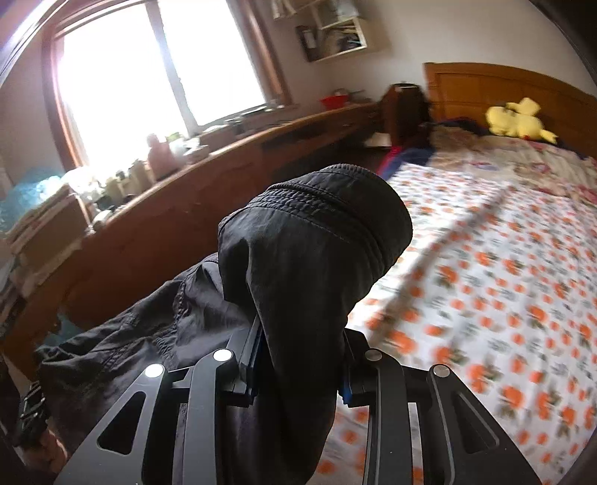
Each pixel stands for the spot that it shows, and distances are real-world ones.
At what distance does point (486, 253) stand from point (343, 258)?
17.94 inches

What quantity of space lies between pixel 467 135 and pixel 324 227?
4.721ft

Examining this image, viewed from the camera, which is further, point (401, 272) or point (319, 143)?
point (319, 143)

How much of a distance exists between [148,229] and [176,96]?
0.944 m

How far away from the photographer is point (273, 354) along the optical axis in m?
0.084

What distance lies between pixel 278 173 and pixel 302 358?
3.616ft

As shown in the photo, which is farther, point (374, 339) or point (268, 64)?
point (268, 64)

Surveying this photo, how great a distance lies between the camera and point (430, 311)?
12.43 inches

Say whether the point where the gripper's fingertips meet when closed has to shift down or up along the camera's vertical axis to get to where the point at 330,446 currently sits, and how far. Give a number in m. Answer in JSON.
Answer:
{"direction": "down", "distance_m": 0.199}

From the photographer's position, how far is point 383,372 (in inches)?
2.63

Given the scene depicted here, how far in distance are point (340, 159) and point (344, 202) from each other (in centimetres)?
132.6

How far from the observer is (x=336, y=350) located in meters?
0.083

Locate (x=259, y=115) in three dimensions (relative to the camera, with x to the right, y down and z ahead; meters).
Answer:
(-0.271, -0.923, 1.321)

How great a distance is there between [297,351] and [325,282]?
0.029 m

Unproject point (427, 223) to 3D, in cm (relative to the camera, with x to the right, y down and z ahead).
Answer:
(31.9, -7.6, 50.5)

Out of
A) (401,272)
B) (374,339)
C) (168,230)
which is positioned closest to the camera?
(374,339)

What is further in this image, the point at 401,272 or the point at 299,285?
the point at 401,272

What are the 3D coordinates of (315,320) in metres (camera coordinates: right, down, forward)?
(0.006, 0.025, 0.084)

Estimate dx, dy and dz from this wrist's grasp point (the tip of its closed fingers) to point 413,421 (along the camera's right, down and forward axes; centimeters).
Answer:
(11.4, 13.2, 3.4)

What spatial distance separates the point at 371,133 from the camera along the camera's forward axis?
4.716 ft

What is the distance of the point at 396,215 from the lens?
0.333ft

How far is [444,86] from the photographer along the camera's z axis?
102.2cm

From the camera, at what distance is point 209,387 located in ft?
0.194

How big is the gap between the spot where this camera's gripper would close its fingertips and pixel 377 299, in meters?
0.253

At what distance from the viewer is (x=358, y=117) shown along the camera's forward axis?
1.377m

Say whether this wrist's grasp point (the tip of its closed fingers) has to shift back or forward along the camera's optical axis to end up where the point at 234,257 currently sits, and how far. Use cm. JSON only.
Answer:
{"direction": "back", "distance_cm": 2.4}

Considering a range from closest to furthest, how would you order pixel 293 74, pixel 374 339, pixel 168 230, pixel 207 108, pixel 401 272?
pixel 374 339 → pixel 401 272 → pixel 168 230 → pixel 207 108 → pixel 293 74
